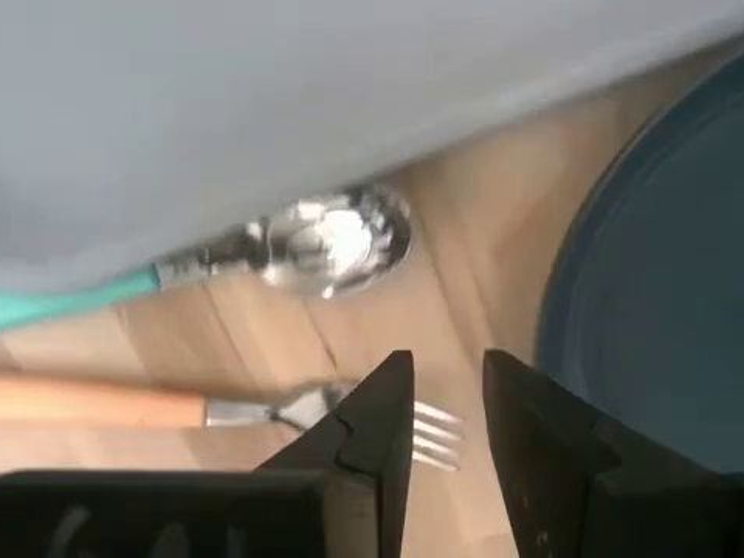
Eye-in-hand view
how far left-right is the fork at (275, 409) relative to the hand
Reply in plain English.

To line the gripper up with the fork at (275, 409), it needs to move 5.8 centimeters to the left.

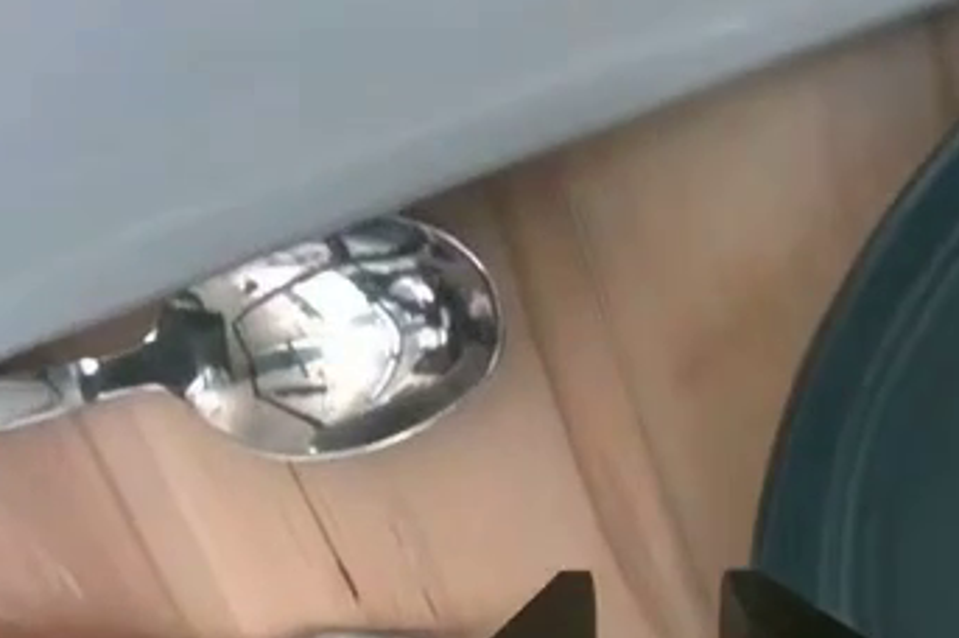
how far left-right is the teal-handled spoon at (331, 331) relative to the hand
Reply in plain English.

To line the gripper up with the teal-handled spoon at (331, 331), it needs to move 4.7 centimeters to the left.

